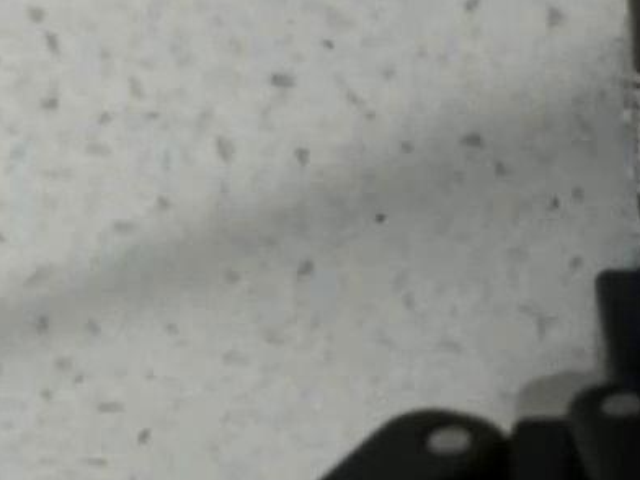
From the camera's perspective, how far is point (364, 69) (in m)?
0.167

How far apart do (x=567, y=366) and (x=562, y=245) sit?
0.019 meters

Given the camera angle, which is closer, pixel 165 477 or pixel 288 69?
pixel 288 69

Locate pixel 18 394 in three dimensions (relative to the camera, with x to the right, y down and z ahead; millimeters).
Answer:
(-45, 23, 192)

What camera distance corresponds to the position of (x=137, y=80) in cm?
17.3

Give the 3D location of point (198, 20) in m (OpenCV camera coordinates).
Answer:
(-0.016, -0.030, 0.168)

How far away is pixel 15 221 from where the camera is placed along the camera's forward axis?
183 mm

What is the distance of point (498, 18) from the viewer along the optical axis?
161mm

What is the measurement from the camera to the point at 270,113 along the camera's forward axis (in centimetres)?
17.1

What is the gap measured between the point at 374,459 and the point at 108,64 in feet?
0.259

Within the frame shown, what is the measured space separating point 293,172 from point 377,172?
0.040ft

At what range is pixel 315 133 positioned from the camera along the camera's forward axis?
0.171 metres

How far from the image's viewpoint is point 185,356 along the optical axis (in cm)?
18.6

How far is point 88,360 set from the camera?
188 millimetres

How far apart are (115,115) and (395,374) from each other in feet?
0.181

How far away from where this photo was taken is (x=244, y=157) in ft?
0.570

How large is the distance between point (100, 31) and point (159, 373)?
5.2 centimetres

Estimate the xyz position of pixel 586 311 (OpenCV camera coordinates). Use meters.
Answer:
(0.039, 0.011, 0.173)

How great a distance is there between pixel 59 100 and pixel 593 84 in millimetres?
75

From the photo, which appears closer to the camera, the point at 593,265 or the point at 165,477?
the point at 593,265
